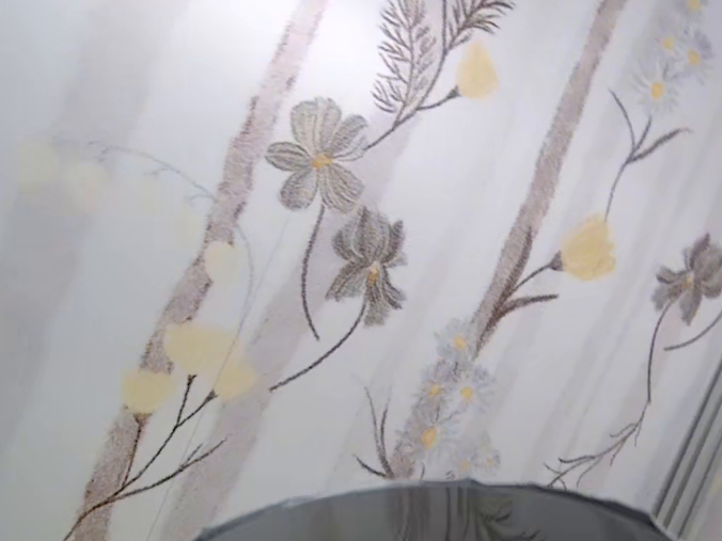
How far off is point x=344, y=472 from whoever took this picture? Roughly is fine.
about 0.71 meters

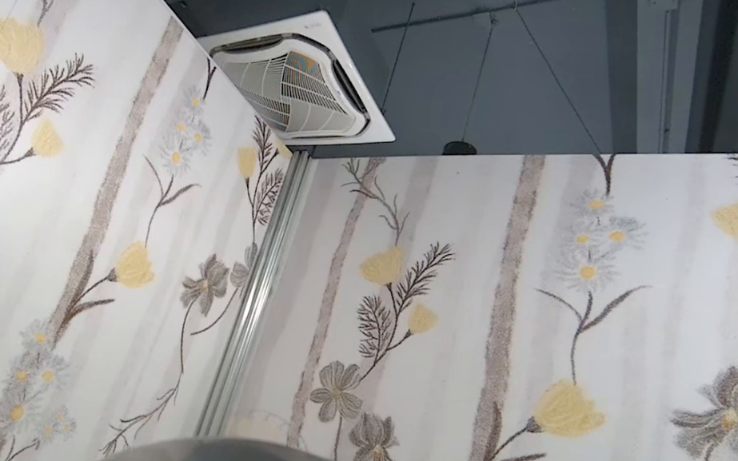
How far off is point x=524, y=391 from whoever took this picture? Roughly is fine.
about 0.85 meters

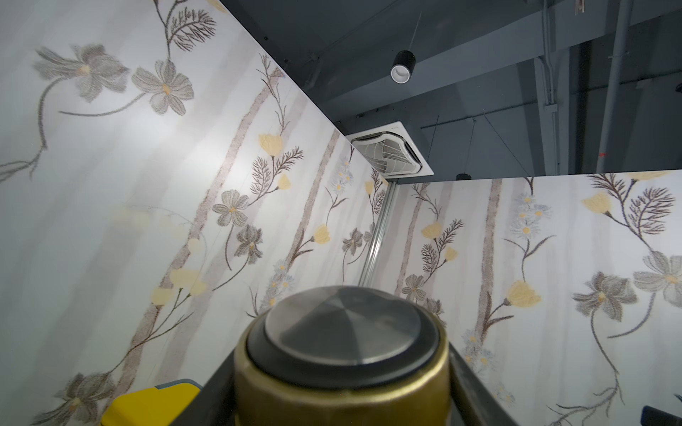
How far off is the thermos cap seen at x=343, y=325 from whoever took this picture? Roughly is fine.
about 0.08 meters

